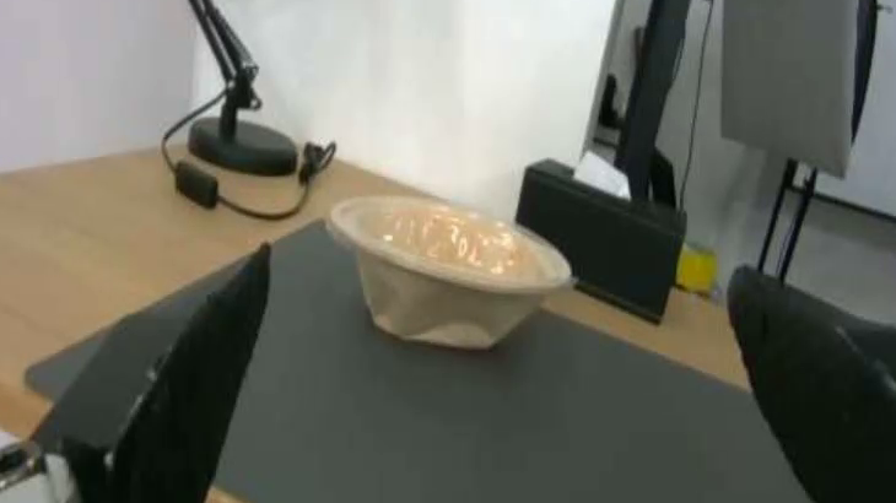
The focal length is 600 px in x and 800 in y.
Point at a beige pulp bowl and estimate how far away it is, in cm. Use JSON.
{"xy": [453, 276], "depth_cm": 45.3}
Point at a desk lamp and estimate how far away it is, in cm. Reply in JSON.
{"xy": [249, 147], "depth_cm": 79.0}
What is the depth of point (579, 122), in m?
0.885
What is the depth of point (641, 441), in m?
0.484
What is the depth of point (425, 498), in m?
0.366
